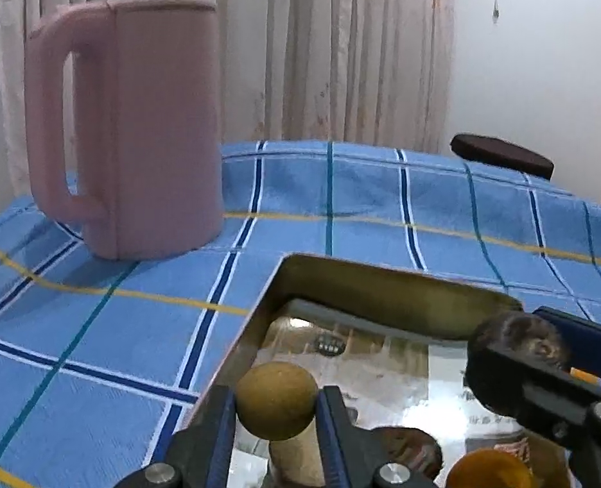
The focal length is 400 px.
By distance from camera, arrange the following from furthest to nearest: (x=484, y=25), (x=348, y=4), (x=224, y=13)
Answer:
(x=484, y=25), (x=348, y=4), (x=224, y=13)

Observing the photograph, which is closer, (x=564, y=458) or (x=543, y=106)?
(x=564, y=458)

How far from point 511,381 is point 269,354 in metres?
0.15

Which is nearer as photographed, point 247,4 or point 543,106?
point 247,4

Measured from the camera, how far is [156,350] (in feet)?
0.70

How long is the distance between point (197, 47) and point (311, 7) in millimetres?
1169

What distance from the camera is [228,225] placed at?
378 millimetres

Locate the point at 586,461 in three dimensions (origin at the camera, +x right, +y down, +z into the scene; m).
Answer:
(0.071, 0.048, 0.065)

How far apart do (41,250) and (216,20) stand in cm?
24.5

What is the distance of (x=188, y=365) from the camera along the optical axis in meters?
0.21

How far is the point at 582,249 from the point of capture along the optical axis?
0.37m

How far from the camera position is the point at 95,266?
293 mm

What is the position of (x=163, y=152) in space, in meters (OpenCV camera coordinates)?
(-0.104, -0.073, 0.288)

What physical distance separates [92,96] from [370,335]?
25.9cm

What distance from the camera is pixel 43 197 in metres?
0.23

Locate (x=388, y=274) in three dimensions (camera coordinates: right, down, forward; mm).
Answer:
(52, 17, 229)

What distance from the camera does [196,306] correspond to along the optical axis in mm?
256

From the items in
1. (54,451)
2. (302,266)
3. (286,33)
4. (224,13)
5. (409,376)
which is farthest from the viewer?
(286,33)

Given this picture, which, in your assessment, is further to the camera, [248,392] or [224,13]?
[224,13]

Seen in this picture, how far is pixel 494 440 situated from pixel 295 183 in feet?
1.02

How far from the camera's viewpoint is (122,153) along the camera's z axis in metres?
0.27

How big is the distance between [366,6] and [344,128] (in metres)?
0.58

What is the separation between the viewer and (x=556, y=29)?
5.987 feet
